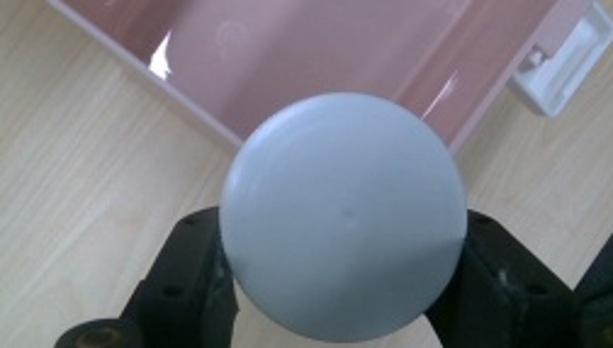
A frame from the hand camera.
Prompt: Is the pale grey round lid seen at x=344, y=215 farther from the camera than point x=135, y=161, or is it the other way around? Answer in a sentence.
Response: In this photo, of the pale grey round lid seen at x=344, y=215 and point x=135, y=161, the more distant one is point x=135, y=161.

Prompt: Distance from camera: which is greater, point x=451, y=178 or point x=130, y=118? Answer in a sentence.
Response: Of the pair point x=451, y=178 and point x=130, y=118, the one farther out is point x=130, y=118.

Prompt: How far does the camera sit from point x=246, y=54? Tell me briefly.
Response: The distance between the lens and point x=246, y=54 is 301mm.

Prompt: Please tell me the depth of point x=429, y=71 as seen from the camera. Tell me briefly.
Response: Point x=429, y=71 is at a depth of 315mm.

Prompt: What is the depth value of point x=10, y=208? Tell me briefly.
Response: Point x=10, y=208 is at a depth of 277mm.

